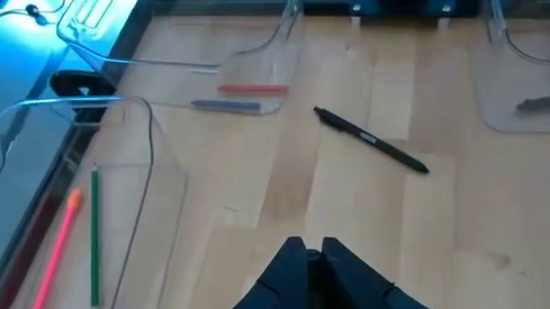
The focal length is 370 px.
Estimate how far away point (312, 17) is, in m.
0.49
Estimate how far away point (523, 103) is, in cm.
38.7
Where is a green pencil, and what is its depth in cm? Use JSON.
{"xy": [95, 171], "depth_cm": 43.4}
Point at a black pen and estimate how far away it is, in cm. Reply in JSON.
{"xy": [337, 123], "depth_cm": 40.6}
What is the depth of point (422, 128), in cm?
39.3
